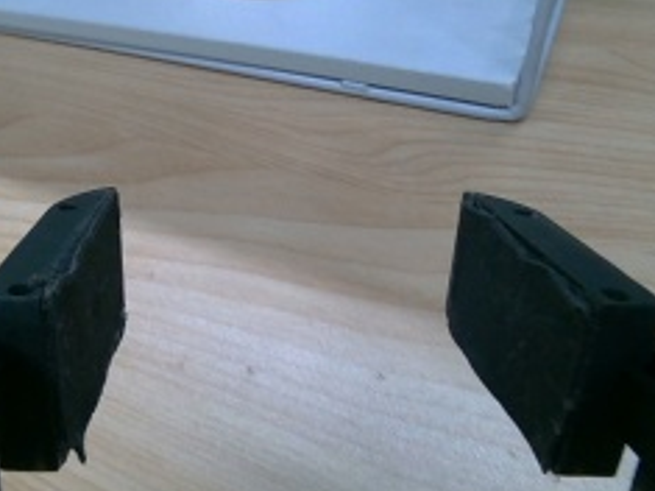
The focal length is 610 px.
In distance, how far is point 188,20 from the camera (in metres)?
0.245

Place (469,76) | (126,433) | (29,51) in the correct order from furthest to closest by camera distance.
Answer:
(29,51) → (469,76) → (126,433)

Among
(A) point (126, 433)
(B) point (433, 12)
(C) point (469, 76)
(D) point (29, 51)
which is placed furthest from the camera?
(D) point (29, 51)

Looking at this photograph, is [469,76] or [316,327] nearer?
[316,327]

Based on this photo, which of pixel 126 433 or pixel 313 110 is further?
pixel 313 110

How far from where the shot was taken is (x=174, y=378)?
160 mm

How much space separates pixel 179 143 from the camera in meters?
0.219

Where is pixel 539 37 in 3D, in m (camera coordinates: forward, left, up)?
(0.193, -0.064, 0.064)

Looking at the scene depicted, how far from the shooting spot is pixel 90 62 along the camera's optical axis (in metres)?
0.259

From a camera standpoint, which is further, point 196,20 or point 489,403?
point 196,20

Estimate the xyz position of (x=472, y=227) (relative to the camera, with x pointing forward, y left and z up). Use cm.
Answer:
(10.1, -2.3, 0.3)

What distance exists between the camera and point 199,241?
0.189 m

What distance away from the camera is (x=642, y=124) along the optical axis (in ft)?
0.701

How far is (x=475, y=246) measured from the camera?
10.0 cm

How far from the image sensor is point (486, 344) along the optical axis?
0.099 meters

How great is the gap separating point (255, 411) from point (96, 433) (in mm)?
41

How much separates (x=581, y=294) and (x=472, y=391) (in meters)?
0.083

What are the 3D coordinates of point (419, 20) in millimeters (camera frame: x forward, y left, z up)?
(233, -34, 85)

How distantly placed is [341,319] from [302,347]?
14 mm

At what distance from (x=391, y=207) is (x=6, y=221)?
0.433 ft

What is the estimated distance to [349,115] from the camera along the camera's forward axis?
8.83 inches

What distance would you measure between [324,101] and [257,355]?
0.108 meters
